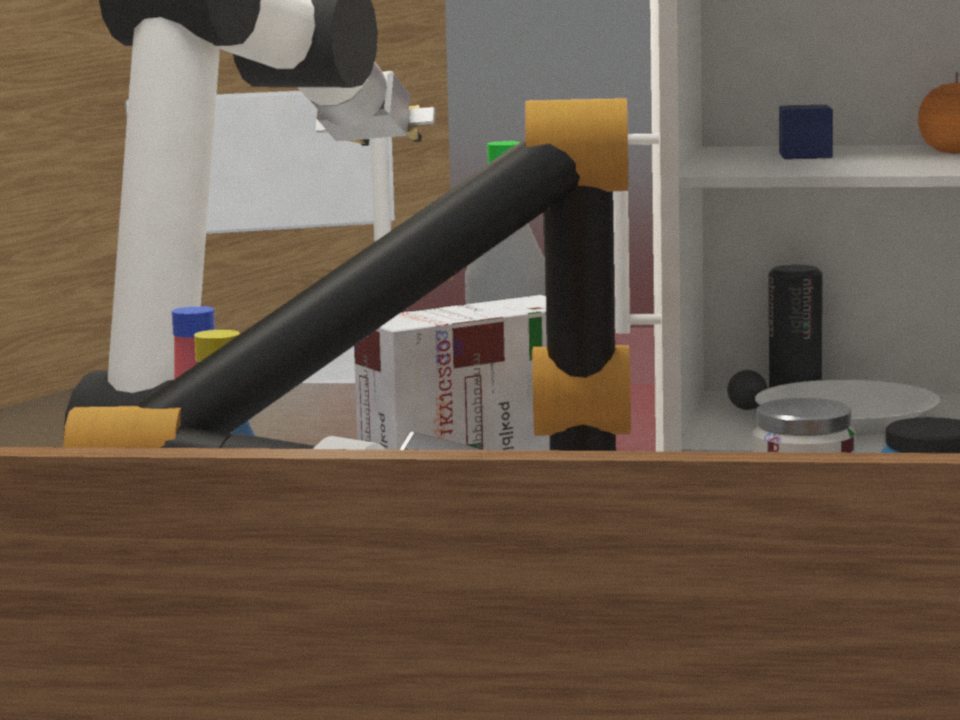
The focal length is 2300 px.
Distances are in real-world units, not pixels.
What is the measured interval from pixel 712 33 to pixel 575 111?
31.81 inches

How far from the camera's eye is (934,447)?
1760 mm

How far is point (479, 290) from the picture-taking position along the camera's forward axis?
2.019m

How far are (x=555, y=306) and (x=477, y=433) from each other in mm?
160

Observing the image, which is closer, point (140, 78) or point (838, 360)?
point (140, 78)

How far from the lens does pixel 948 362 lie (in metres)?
2.321

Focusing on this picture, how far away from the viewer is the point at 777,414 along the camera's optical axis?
1.767m

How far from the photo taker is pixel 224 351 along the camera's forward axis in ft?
4.705

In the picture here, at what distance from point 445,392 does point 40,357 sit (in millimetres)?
3977

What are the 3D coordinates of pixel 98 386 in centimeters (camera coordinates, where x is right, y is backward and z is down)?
(-30.4, -183.3, 2.1)

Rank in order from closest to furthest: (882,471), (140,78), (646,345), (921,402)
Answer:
1. (882,471)
2. (140,78)
3. (921,402)
4. (646,345)

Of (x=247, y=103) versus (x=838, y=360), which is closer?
(x=838, y=360)

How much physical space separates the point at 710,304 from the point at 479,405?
0.707m

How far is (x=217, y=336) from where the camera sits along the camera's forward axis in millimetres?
1526

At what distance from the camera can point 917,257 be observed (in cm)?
230.7

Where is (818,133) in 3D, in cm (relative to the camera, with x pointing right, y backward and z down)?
(32.2, -218.4, -21.5)

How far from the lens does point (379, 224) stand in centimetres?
371.2
